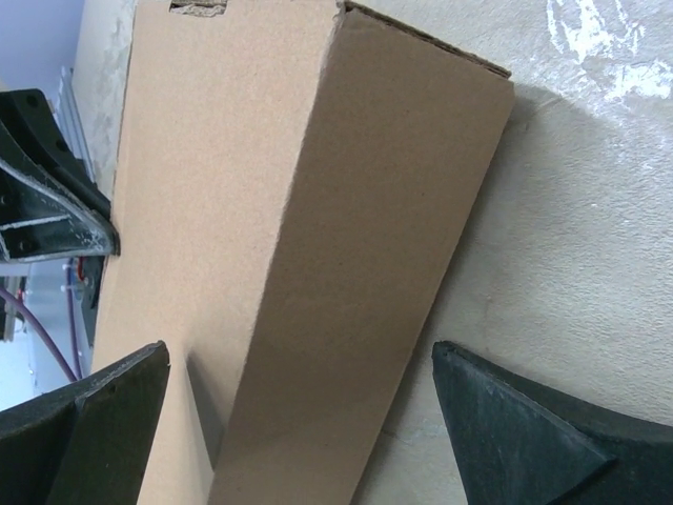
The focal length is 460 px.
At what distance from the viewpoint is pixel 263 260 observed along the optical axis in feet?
0.379

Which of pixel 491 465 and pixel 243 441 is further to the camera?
pixel 243 441

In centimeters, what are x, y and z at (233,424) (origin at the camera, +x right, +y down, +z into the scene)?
(-2.9, 4.9, 12.8)

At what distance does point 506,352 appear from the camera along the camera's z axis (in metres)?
0.140

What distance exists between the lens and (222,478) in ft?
0.439

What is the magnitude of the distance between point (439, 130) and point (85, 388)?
0.103 meters

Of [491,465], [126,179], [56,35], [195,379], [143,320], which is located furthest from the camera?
[56,35]

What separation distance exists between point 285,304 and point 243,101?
2.31 inches

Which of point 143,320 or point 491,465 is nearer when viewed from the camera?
point 491,465

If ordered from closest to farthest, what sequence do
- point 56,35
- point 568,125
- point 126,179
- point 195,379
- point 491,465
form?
point 491,465, point 568,125, point 195,379, point 126,179, point 56,35

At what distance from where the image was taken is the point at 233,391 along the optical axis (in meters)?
0.125

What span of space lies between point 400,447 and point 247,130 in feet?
0.409

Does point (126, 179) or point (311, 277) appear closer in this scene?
point (311, 277)

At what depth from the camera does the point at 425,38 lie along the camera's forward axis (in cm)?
10.9

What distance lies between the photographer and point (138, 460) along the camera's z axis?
116 millimetres

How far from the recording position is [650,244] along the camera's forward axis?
11.3cm

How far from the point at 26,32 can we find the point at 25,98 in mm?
432

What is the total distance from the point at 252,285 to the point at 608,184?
94 mm

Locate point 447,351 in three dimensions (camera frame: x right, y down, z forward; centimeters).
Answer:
(3.1, 2.8, 13.0)

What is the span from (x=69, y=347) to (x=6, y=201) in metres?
0.392

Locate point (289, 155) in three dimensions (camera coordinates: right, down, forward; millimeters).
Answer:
(-11, -23, 108)

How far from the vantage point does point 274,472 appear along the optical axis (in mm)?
143

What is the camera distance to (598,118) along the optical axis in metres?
0.122
